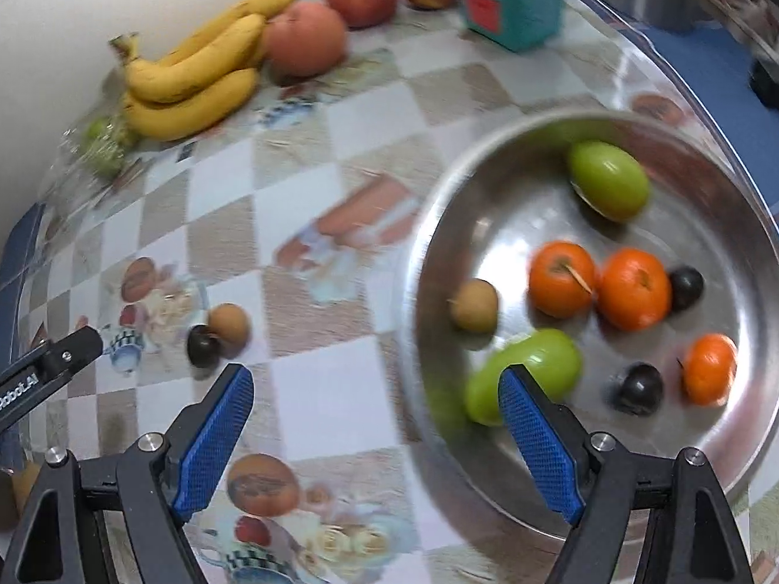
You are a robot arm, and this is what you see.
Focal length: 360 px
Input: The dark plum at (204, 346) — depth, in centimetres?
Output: Somewhere near 20.1 cm.
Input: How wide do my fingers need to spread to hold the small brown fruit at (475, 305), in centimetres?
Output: I'd estimate 2.4 cm.
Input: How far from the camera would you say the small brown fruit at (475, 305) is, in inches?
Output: Maybe 6.4 in.
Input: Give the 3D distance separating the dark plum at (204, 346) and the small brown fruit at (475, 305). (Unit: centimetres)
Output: Best guess: 15.9 cm.
